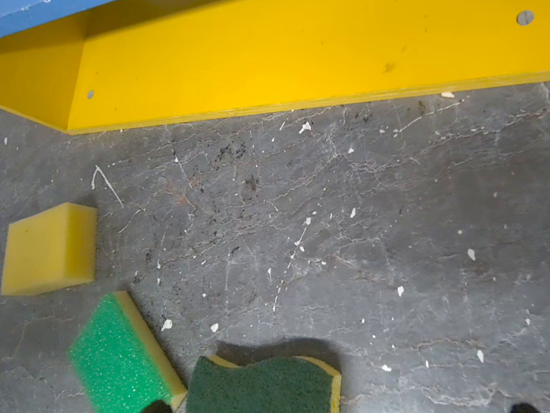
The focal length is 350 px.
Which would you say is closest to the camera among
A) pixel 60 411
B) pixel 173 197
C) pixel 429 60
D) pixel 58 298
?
pixel 429 60

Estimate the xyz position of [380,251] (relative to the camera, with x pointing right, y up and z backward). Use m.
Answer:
(0.074, -0.030, -0.235)

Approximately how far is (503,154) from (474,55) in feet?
0.21

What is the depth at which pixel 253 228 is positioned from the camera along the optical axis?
0.976 feet

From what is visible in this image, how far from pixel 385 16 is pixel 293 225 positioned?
16.3cm

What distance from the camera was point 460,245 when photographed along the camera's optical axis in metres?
0.21

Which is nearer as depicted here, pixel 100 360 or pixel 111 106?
pixel 100 360

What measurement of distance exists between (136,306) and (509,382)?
0.31m

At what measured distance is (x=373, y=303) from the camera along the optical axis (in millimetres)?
230

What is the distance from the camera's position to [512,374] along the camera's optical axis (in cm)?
17.8

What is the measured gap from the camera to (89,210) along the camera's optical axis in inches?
15.86

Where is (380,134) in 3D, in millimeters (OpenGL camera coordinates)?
(79, 50, -251)

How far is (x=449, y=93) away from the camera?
0.23 meters

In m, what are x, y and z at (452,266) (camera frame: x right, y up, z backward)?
(0.113, -0.036, -0.207)

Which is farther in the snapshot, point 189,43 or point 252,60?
point 189,43

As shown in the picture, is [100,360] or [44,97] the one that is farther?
[44,97]

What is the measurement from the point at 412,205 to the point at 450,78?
84 millimetres

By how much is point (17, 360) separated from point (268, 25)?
0.42m

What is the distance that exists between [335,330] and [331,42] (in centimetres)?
20.5

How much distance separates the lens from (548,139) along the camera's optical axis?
0.620 feet

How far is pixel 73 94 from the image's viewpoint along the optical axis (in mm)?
455

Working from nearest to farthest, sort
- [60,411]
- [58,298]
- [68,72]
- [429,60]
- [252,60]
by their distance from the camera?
[429,60]
[252,60]
[60,411]
[58,298]
[68,72]

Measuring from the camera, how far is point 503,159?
0.20 meters
